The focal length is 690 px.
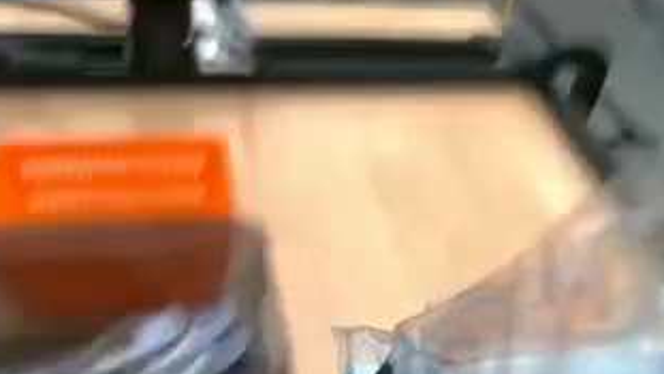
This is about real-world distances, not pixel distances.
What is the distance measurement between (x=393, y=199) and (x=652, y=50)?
2.672 metres

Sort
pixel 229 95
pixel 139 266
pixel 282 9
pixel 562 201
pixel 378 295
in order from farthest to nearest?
pixel 282 9 → pixel 229 95 → pixel 562 201 → pixel 378 295 → pixel 139 266

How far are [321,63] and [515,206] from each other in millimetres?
239

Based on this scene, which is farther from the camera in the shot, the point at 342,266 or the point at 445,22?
the point at 445,22

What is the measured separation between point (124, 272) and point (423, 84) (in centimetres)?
38.9

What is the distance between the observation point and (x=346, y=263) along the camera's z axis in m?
0.493

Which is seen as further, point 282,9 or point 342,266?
point 282,9

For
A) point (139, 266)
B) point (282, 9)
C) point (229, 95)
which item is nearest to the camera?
point (139, 266)

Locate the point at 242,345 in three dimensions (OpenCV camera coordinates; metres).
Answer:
(-0.053, 0.095, 0.408)

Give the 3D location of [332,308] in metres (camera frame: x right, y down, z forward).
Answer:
(0.000, 0.082, 0.457)

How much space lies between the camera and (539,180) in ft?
1.961

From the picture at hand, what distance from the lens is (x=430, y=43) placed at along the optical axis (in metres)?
0.741

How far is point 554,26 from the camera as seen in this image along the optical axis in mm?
2870

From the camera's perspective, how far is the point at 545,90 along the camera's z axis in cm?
69.8

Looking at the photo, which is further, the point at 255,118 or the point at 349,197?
the point at 255,118

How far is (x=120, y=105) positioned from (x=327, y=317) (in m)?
0.286

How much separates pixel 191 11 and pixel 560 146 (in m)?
0.359

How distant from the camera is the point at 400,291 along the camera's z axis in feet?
1.561

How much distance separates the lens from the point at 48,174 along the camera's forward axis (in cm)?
48.0

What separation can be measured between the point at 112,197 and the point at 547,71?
0.449 metres

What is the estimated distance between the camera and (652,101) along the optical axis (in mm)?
2501

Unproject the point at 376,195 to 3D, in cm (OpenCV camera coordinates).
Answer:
(3.7, 0.8, 55.7)

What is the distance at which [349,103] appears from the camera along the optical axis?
0.661m
